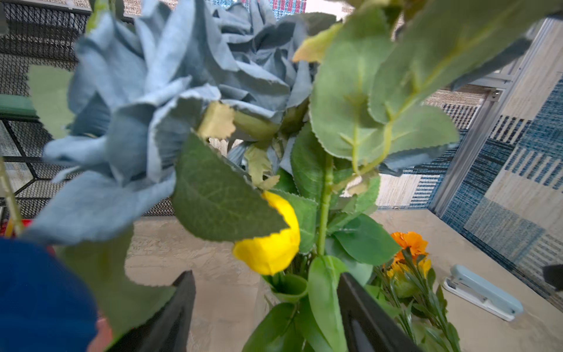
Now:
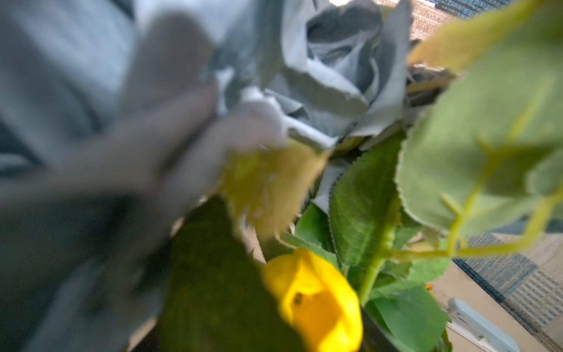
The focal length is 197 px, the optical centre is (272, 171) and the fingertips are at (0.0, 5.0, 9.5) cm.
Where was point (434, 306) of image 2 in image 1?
[388, 239]
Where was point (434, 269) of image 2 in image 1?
[369, 199]
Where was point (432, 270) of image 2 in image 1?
[368, 201]
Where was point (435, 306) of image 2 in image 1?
[389, 239]
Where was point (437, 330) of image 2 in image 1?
[389, 254]
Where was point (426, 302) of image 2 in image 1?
[381, 236]
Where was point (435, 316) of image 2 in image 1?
[388, 245]
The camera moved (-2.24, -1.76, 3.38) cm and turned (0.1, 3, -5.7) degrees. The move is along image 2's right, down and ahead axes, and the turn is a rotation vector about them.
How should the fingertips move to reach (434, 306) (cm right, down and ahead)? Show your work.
Same point in image 1: (388, 239)
Lens distortion: small
Without the rotation = (388, 239) rotated by (-0.1, -3, 5.7) degrees = (368, 248)
Disparity in x = 368 - 434 = -66 px
Pixels from centre = 368 - 272 = 96 px
Depth = (focal length * move right - pixels from centre * move ahead) / disparity = (197 * (-2.24) - 96 * 3.38) / (-66) = (-441.28 - 324.48) / (-66) = -765.76 / (-66) = 11.6 cm
Right of the camera ~ 9.6 cm
Down from the camera ~ 7.5 cm
Offset = (right, down, depth) - fingertips = (9.6, 7.5, 11.6) - (0.0, 5.0, 9.5) = (9.6, 2.5, 2.1) cm
Between the fingers? no
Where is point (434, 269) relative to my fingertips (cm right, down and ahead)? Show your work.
Same point in image 1: (369, 199)
Lens distortion: small
Without the rotation = (369, 199) rotated by (-0.1, -3, 5.7) degrees = (353, 207)
Disparity in x = 353 - 434 = -81 px
Pixels from centre = 353 - 272 = 81 px
Depth = (focal length * move right - pixels from centre * move ahead) / disparity = (197 * (-2.24) - 81 * 3.38) / (-81) = (-441.28 - 273.78) / (-81) = -715.06 / (-81) = 8.8 cm
Right of the camera ~ 7.3 cm
Down from the camera ~ 4.2 cm
Offset = (right, down, depth) - fingertips = (7.3, 4.2, 8.8) - (0.0, 5.0, 9.5) = (7.3, -0.8, -0.7) cm
Between the fingers? no
